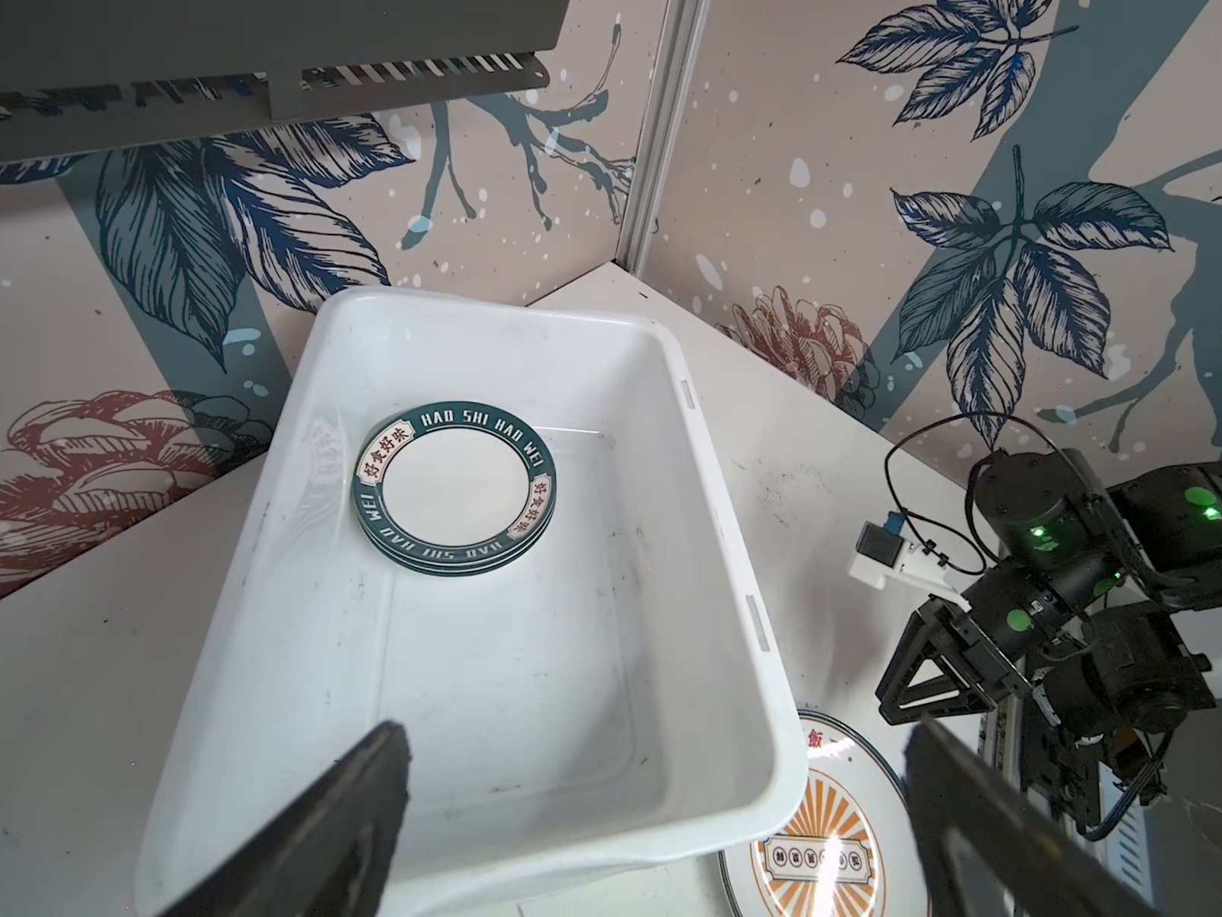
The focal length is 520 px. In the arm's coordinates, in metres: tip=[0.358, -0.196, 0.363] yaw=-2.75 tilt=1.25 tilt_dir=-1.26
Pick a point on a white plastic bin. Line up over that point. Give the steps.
White plastic bin: at (579, 679)
Going straight down, the gripper lands: below the picture
Error right in the picture ≈ 0.018 m
Error up in the picture ≈ 0.146 m
Picture right, in the arm's axes = (cos(yaw), sin(yaw)) = (cos(-2.75), sin(-2.75)) = (-0.924, -0.382)
Picture up, in the arm's axes = (-sin(yaw), cos(yaw)) = (0.382, -0.924)
Move = error right × picture right + error up × picture up = 0.018 × (-0.924, -0.382) + 0.146 × (0.382, -0.924) = (0.039, -0.142) m
New position = tip + move = (0.358, -0.196) + (0.039, -0.142) = (0.397, -0.338) m
Length of the move = √(0.039² + (-0.142)²) = 0.147 m
Already lined up (within 0.02 m)? 0.147 ≥ 0.02, so no
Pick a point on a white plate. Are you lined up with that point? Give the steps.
White plate: at (838, 864)
Going straight down, the gripper lands: below the picture
Error right in the picture ≈ 0.233 m
Error up in the picture ≈ 0.033 m
Picture right, in the arm's axes = (cos(yaw), sin(yaw)) = (cos(-2.75), sin(-2.75)) = (-0.924, -0.382)
Picture up, in the arm's axes = (-sin(yaw), cos(yaw)) = (0.382, -0.924)
Move = error right × picture right + error up × picture up = 0.233 × (-0.924, -0.382) + 0.033 × (0.382, -0.924) = (-0.203, -0.119) m
New position = tip + move = (0.358, -0.196) + (-0.203, -0.119) = (0.155, -0.315) m
Length of the move = √((-0.203)² + (-0.119)²) = 0.235 m
Lined up (within 0.02 m)? 0.235 ≥ 0.02, so no
